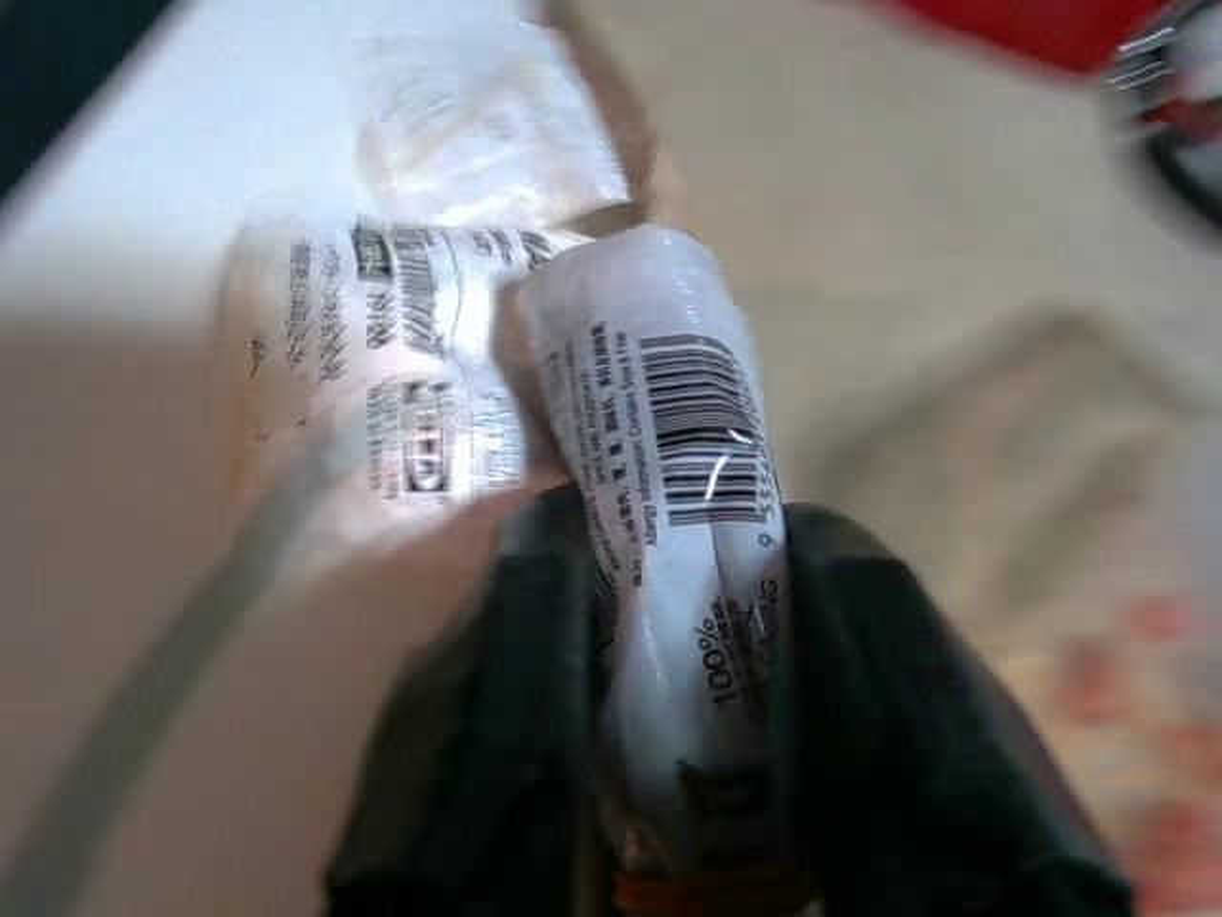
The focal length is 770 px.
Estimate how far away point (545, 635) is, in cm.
6.3
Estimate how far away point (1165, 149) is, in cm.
35.0
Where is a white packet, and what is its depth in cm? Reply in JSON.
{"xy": [642, 339], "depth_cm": 9.4}
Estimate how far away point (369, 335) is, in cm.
11.4
